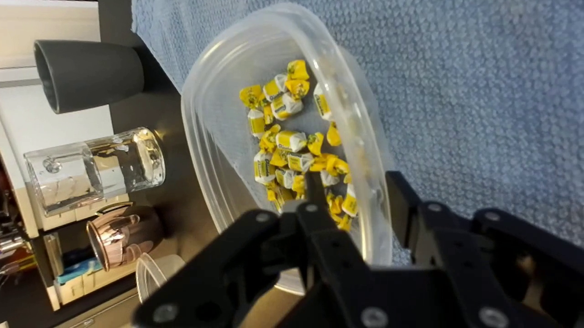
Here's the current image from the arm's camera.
Query: If you measured from the camera, would the spot at pixel (295, 213) or the spot at pixel (73, 294) be closer?
a) the spot at pixel (295, 213)
b) the spot at pixel (73, 294)
Result: a)
Query: How much distance separates the camera from the spot at pixel (14, 161)?
a) 35 inches
b) 61 inches
Result: b)
Query: Are the camera and the spot at pixel (164, 310) separated by more than 6 inches?
a) No
b) Yes
Result: a)
